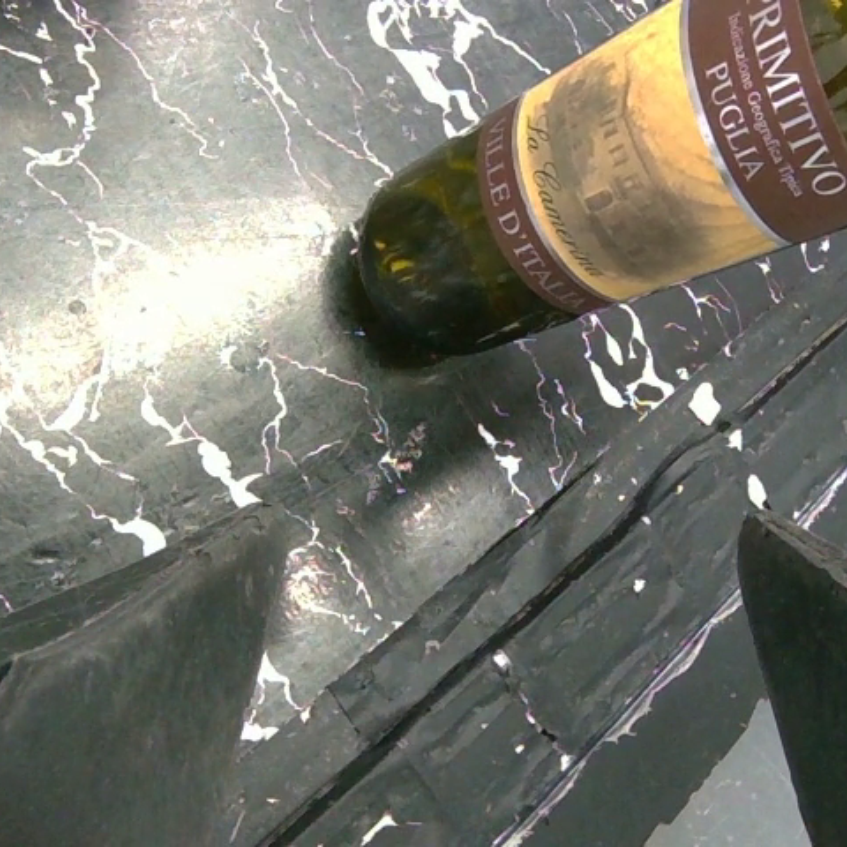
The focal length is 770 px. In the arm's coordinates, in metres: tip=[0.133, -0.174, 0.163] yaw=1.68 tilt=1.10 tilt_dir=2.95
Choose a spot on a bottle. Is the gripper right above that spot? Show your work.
Bottle: pixel (761, 122)
Spot straight below the gripper: (298, 529)
Error right in the image ≈ 0.054 m
Error up in the image ≈ 0.091 m
Image right, in the arm's axes = (cos(yaw), sin(yaw)) = (cos(1.68), sin(1.68)) = (-0.109, 0.994)
Image up, in the arm's axes = (-sin(yaw), cos(yaw)) = (-0.994, -0.109)
Move = error right · image right + error up · image up = 0.054 · (-0.109, 0.994) + 0.091 · (-0.994, -0.109) = (-0.096, 0.044) m
Goal = tip + move = (0.133, -0.174) + (-0.096, 0.044) = (0.037, -0.130) m
Distance to move = √((-0.096)² + 0.044²) = 0.106 m
Lined up (within 0.02 m)? 0.106 ≥ 0.02, so no
